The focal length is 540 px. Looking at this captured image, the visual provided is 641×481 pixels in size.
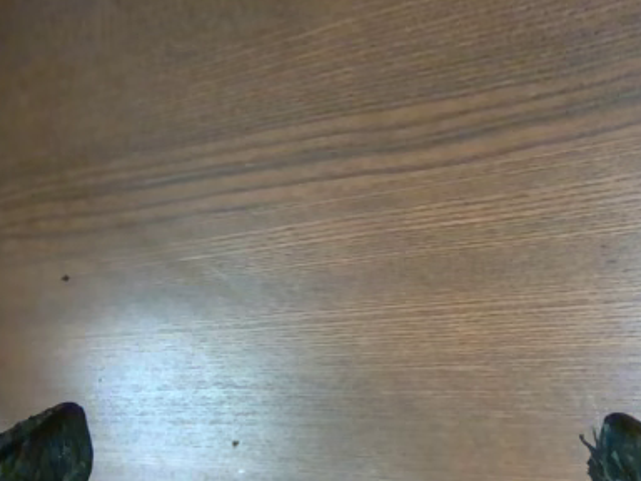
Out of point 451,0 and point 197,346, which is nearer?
point 451,0

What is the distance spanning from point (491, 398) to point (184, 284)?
0.18 metres

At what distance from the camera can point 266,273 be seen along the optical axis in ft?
0.96

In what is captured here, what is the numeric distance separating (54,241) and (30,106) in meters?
0.08

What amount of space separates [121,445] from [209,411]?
9.3cm

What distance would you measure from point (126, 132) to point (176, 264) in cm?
7.7

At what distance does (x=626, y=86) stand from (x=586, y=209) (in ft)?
0.17

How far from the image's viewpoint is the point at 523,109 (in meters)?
0.21

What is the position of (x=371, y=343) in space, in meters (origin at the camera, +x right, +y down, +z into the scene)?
(0.027, 0.054, 0.283)

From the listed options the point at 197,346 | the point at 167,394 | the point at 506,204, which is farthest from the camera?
the point at 167,394

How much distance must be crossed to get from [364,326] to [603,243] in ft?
0.40

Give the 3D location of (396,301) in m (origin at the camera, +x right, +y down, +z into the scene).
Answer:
(0.038, 0.030, 0.269)

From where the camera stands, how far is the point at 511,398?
0.27m

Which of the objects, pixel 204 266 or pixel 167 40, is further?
pixel 204 266

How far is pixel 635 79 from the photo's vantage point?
197 mm

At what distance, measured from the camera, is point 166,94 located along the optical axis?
0.28m

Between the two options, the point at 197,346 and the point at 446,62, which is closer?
the point at 446,62

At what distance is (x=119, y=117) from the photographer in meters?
0.29

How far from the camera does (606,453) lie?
0.09m

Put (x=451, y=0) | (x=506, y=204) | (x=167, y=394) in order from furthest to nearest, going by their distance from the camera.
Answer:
(x=167, y=394)
(x=506, y=204)
(x=451, y=0)

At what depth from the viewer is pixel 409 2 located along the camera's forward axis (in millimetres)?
217

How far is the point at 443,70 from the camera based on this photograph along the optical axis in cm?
22.2

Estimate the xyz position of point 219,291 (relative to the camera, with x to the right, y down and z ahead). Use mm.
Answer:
(-56, 29, 308)
